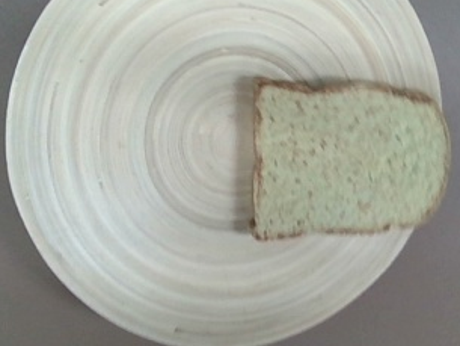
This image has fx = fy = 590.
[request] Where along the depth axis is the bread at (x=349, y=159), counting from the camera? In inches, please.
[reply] 16.7
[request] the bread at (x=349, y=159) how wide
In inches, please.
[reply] 5.7
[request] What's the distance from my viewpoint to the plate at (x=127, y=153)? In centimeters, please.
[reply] 39.9
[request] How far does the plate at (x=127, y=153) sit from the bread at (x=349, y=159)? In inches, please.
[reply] 6.2
